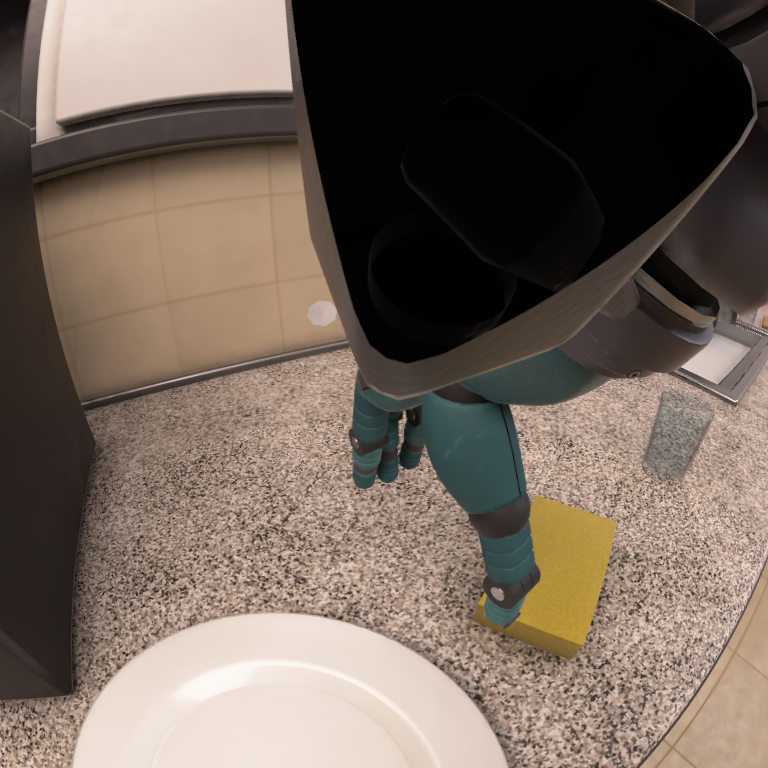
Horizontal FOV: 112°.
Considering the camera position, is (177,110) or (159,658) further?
(177,110)

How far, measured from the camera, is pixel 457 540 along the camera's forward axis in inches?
12.42

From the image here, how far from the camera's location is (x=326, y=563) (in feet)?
0.969

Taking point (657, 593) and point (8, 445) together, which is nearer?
point (8, 445)

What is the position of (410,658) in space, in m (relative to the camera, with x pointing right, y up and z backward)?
(0.017, -0.173, -0.204)

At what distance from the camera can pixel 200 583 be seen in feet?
0.876

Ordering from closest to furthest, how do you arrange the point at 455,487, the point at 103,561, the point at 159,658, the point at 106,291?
1. the point at 455,487
2. the point at 159,658
3. the point at 103,561
4. the point at 106,291

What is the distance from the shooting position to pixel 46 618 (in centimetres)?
16.9

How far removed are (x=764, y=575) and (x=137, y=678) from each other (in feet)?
6.614

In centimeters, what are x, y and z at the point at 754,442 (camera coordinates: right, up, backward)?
(55.3, -8.7, -39.4)

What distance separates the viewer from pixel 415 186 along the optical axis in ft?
0.076

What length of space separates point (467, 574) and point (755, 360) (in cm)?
92.9

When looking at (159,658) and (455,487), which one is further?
(159,658)

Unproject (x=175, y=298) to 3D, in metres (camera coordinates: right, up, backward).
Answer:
(-0.323, 0.133, -0.539)

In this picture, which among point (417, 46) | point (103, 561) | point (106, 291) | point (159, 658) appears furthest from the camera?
point (106, 291)

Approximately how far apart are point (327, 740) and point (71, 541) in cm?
28.5

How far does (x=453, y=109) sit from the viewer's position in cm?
2.0

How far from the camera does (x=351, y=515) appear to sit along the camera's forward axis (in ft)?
1.134

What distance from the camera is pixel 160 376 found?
57.2cm

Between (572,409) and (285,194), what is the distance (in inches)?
21.27

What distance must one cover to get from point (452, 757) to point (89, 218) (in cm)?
70.2

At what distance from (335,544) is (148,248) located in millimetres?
491

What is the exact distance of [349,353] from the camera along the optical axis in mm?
690
